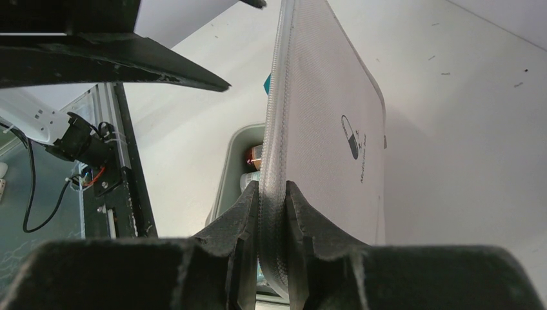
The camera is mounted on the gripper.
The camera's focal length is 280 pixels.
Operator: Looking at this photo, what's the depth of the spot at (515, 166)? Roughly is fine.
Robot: Around 36 centimeters.
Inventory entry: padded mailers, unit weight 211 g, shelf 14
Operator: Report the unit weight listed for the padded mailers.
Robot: The padded mailers are listed at 211 g each.
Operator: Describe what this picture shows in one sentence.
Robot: A dark gripper holds a pale, flexible item by its edge above a grey bin on a white surface, with other robot hardware at the left.
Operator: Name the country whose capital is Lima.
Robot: Peru
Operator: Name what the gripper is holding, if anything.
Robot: A pale pouch-like item
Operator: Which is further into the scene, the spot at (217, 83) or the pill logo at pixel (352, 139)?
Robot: The pill logo at pixel (352, 139).
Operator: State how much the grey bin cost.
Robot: The photo can't tell me what the bin cost.
